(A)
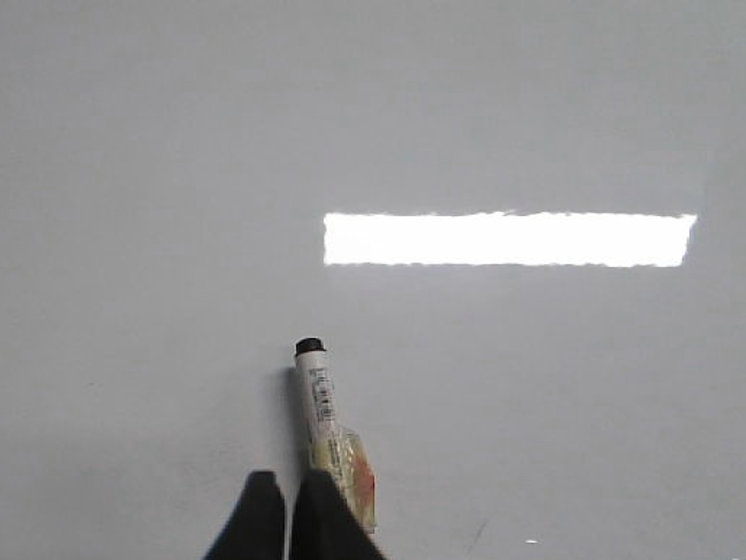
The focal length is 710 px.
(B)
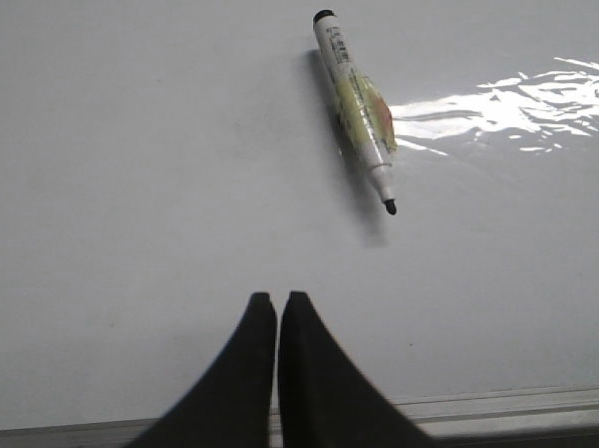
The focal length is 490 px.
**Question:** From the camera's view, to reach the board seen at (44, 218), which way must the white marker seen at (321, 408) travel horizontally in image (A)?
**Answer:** Left.

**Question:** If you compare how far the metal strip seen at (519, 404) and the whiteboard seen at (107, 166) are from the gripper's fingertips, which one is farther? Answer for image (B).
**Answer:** The whiteboard.

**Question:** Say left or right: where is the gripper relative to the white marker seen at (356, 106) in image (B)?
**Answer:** Left.

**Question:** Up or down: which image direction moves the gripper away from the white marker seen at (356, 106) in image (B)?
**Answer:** Down.

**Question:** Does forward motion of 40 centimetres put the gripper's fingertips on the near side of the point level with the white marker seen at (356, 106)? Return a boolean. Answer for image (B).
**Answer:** False

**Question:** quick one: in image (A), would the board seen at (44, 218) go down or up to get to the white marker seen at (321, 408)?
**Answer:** Down.

